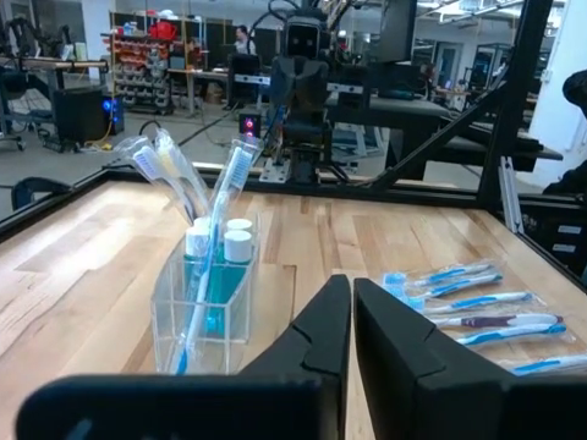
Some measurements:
The actual distance between the surface at <292, 273> and the surface at <388, 307> is close to 40.3 cm.
Relative to the camera, the surface at <292, 273> sits at a depth of 48.4 cm.
The camera sees the surface at <131, 309> at a depth of 39.9 cm.
Taking the surface at <42, 303> as the reference, the surface at <505, 253> is farther away by 17.8 cm.
Between the surface at <307, 411> and the surface at <164, 164>, the one lying at greater depth is the surface at <164, 164>.
The estimated depth of the surface at <388, 307> from the camera is 8.4 cm.
In the real scene, the surface at <131, 309> and the surface at <42, 303> are separated by 8.7 cm, point to point.
